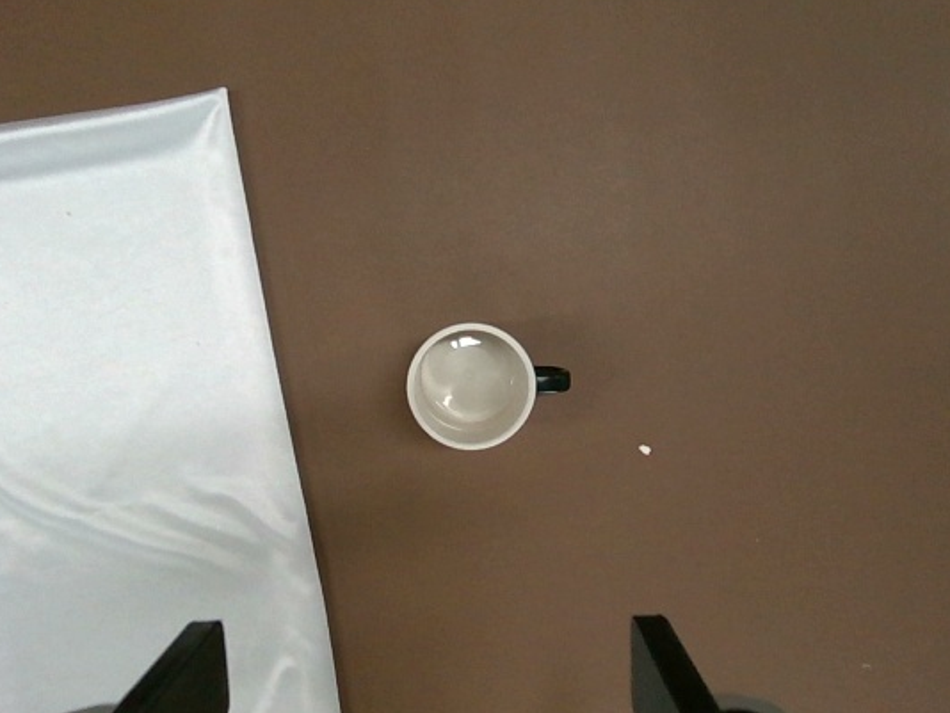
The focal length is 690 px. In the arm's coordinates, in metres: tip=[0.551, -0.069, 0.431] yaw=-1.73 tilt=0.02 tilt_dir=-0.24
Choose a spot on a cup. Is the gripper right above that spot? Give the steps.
Cup: pixel (474, 379)
Spot straight below the gripper: (457, 396)
Error right in the image ≈ 0.014 m
Error up in the image ≈ 0.014 m
Image right, in the arm's axes = (cos(yaw), sin(yaw)) = (cos(-1.73), sin(-1.73)) = (-0.159, -0.987)
Image up, in the arm's axes = (-sin(yaw), cos(yaw)) = (0.987, -0.159)
Move = error right × image right + error up × image up = 0.014 × (-0.159, -0.987) + 0.014 × (0.987, -0.159) = (0.012, -0.016) m
New position = tip + move = (0.551, -0.069) + (0.012, -0.016) = (0.563, -0.085) m
Length of the move = √(0.012² + (-0.016)²) = 0.02000 m
Lined up (within 0.02 m)? 0.02000 ≥ 0.02, so no
